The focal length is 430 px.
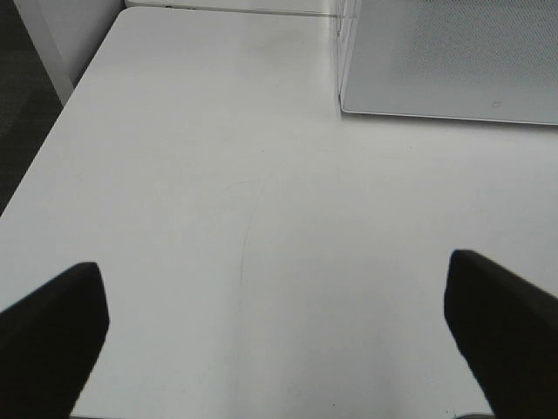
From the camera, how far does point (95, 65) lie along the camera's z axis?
0.61 meters

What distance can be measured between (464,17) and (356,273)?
0.897 feet

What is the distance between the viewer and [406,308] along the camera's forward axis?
0.39 meters

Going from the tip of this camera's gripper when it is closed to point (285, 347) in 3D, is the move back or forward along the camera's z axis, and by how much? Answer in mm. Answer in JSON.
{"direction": "forward", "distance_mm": 242}

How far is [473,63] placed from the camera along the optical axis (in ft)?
1.53

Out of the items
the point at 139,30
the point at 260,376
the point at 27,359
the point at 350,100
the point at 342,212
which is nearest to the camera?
the point at 27,359

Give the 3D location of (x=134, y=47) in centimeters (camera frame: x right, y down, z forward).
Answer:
(-21.1, -21.1, 64.0)

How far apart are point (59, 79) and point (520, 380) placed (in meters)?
0.65

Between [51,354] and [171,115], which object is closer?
[51,354]

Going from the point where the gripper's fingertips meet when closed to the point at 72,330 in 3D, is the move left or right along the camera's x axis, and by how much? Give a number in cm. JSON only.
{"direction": "left", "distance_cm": 4.8}

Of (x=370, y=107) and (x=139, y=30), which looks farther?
(x=139, y=30)

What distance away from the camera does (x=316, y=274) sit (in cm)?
40.7

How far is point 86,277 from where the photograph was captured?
0.360 feet

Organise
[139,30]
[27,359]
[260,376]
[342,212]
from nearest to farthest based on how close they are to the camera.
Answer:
[27,359], [260,376], [342,212], [139,30]

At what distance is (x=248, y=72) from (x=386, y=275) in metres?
0.35

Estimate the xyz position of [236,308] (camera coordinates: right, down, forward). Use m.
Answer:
(-0.036, 0.105, 0.384)

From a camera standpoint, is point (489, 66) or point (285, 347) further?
point (489, 66)

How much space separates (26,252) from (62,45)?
29.9 cm

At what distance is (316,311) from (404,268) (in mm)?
98

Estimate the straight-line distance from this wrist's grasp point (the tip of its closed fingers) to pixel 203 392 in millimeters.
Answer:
260

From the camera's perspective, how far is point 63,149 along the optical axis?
1.654ft

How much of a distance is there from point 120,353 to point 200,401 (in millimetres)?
79

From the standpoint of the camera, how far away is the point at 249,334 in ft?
1.21

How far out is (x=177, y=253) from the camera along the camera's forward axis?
419 millimetres

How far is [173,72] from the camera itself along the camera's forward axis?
0.60m

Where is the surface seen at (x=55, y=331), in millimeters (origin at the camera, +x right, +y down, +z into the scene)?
(-49, 31, 96)

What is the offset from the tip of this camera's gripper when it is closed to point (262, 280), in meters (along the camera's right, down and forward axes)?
(-0.013, 0.052, 0.281)
